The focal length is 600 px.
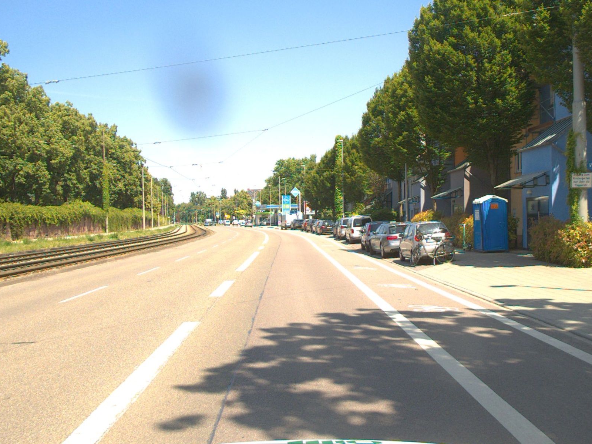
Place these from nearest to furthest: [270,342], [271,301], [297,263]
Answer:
[270,342], [271,301], [297,263]

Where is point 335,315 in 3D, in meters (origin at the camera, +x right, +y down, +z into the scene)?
(0.63, 1.43, 9.58)

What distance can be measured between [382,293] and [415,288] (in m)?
1.76

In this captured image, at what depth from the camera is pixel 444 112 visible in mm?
26985

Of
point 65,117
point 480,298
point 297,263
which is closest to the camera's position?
point 480,298

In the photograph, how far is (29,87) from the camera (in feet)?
201

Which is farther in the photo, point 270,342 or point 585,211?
point 585,211

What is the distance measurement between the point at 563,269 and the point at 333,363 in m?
12.5

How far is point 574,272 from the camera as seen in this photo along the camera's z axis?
16.3 meters

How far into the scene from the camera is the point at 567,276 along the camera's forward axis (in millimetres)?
15614

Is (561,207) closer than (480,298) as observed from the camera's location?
No

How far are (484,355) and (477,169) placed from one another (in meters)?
27.7

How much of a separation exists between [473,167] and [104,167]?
179 ft

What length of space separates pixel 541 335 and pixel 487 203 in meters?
17.0

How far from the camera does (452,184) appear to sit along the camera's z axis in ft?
117

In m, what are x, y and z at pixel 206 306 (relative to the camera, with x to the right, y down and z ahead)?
(-1.59, 1.42, 10.57)

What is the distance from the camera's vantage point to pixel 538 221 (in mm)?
19985

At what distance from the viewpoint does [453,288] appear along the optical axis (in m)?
14.2

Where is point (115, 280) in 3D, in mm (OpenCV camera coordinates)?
(-4919, 1526, 16389)

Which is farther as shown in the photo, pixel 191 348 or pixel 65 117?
pixel 65 117

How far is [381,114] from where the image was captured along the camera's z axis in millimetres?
48730

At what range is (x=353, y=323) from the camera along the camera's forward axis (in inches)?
351

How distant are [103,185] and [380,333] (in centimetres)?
7215
